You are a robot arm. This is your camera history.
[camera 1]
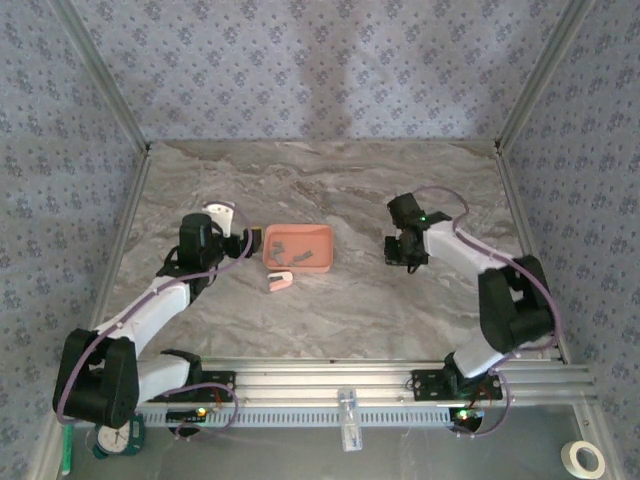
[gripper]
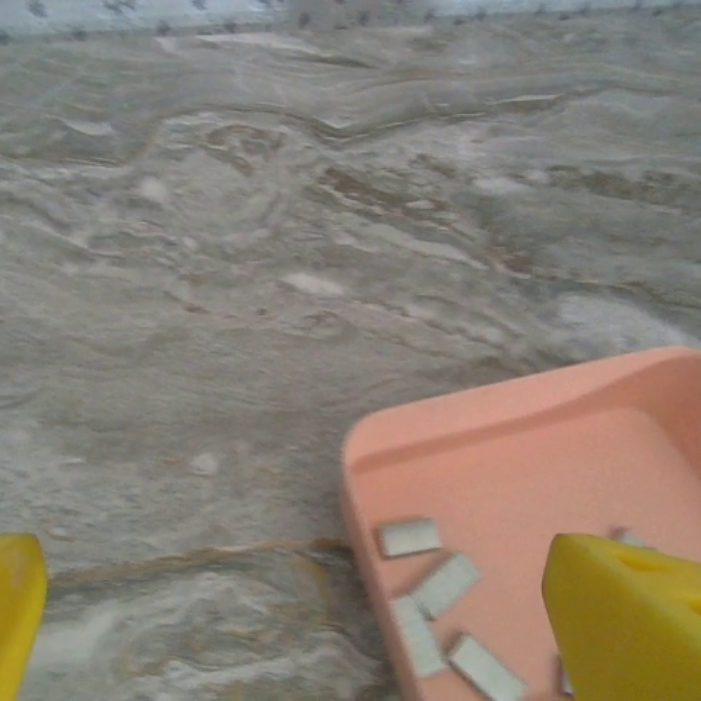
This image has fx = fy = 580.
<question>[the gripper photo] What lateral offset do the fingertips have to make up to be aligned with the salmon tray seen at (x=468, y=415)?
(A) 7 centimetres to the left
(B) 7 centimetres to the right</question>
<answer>(B)</answer>
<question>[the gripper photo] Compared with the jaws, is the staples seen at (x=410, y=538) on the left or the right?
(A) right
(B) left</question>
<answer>(A)</answer>
